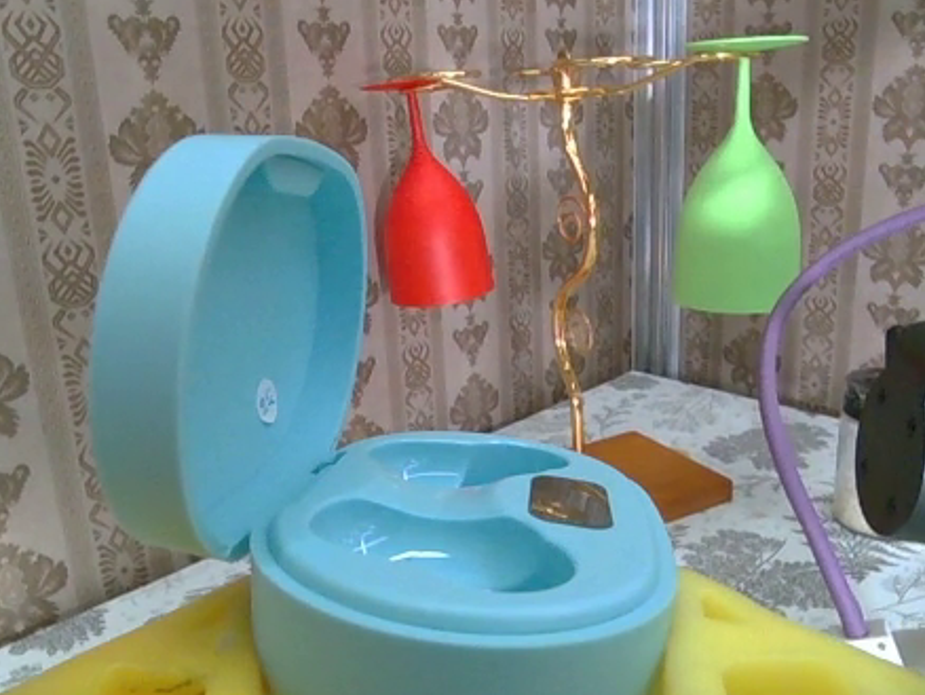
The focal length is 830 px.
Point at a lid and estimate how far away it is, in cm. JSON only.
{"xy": [229, 301], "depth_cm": 9.0}
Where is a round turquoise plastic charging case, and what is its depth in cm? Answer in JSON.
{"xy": [459, 643], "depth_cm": 6.6}
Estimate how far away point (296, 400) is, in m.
0.108
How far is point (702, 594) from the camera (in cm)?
8.6
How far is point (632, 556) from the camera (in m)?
0.079
